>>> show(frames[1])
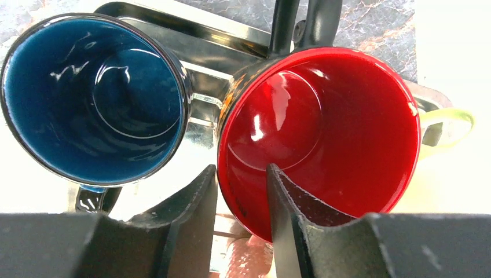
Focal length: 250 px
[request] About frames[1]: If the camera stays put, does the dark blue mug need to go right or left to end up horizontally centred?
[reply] Right.
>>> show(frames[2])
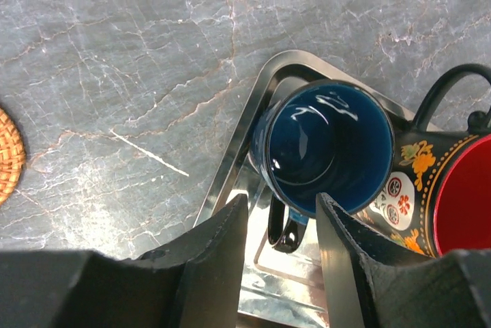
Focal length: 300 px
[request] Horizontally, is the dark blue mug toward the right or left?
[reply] Right.
